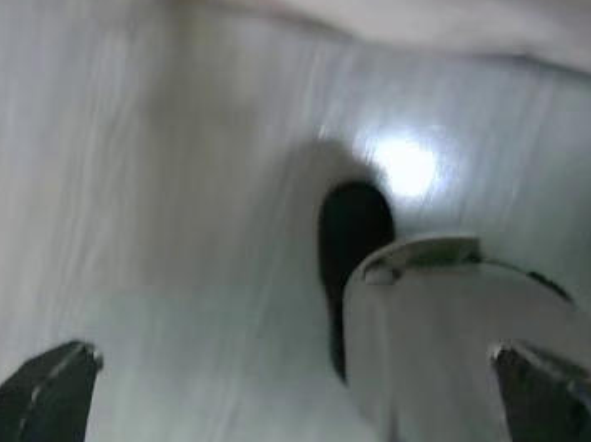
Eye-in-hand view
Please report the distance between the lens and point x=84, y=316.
~60.6 centimetres.
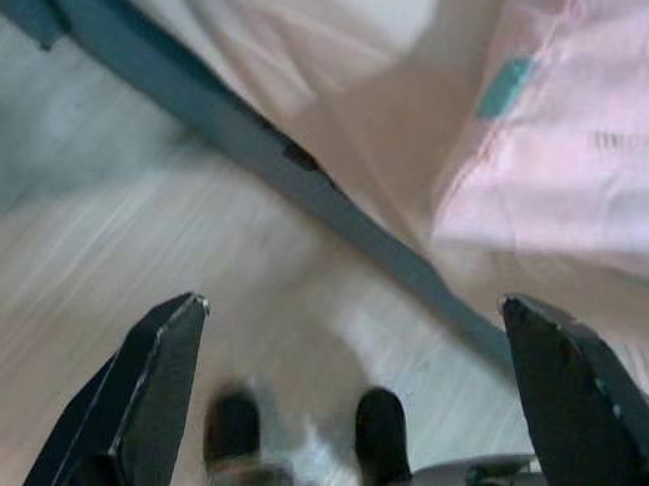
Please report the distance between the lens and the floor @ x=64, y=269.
~64.1 centimetres.
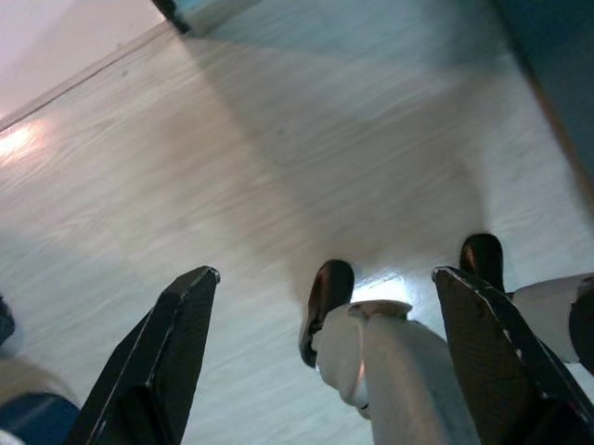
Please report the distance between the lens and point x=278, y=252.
~63.8 centimetres.
